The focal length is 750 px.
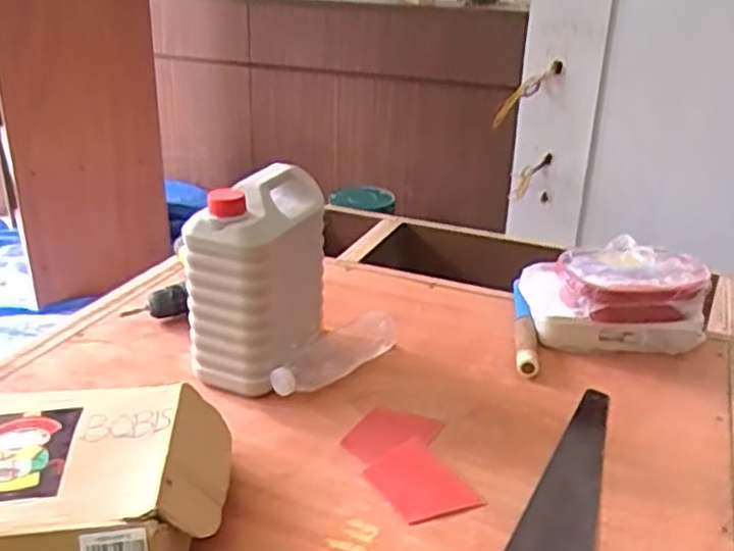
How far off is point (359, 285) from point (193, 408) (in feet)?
1.537

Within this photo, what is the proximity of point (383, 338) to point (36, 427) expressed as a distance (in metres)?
0.428

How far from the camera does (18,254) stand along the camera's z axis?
190.9 centimetres

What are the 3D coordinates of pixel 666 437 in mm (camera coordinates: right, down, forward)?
(327, 177, 815)

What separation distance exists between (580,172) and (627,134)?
0.141 m

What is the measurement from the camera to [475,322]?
1020mm

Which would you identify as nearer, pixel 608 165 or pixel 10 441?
pixel 10 441

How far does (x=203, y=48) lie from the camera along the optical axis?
6.383ft

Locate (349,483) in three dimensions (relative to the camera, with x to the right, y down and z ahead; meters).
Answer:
(-0.018, 0.206, 0.740)

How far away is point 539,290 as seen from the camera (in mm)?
1011

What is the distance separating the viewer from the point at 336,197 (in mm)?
1840

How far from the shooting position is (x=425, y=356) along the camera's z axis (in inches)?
37.69

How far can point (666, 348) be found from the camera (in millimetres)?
956

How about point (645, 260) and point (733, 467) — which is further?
point (645, 260)

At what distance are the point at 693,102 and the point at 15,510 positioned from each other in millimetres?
1567

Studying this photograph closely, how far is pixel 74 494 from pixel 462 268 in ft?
2.842

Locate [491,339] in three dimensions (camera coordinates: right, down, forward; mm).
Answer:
(164, 84, 979)

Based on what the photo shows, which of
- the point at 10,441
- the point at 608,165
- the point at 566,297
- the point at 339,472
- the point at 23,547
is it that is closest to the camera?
the point at 23,547

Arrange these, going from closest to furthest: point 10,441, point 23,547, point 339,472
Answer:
point 23,547
point 10,441
point 339,472

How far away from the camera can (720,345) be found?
97.8 cm

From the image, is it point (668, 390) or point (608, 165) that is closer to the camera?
point (668, 390)

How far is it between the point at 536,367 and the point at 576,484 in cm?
18.4

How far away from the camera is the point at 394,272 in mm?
1200
